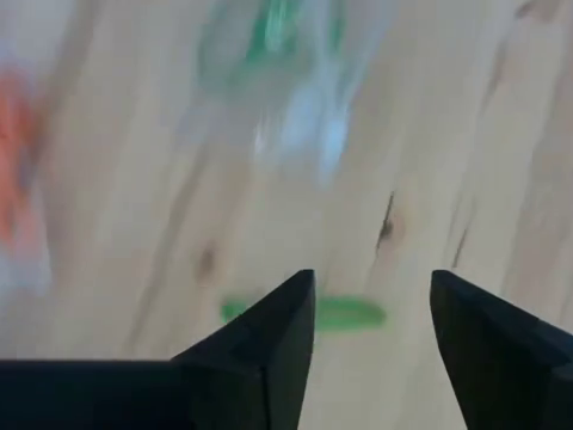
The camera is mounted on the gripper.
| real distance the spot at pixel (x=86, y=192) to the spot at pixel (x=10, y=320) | 0.09 m |
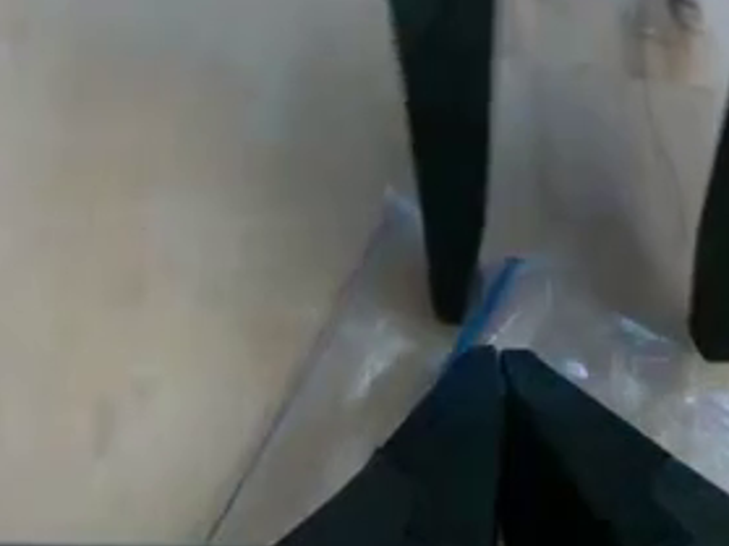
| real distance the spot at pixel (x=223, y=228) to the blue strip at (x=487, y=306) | 0.04 m |
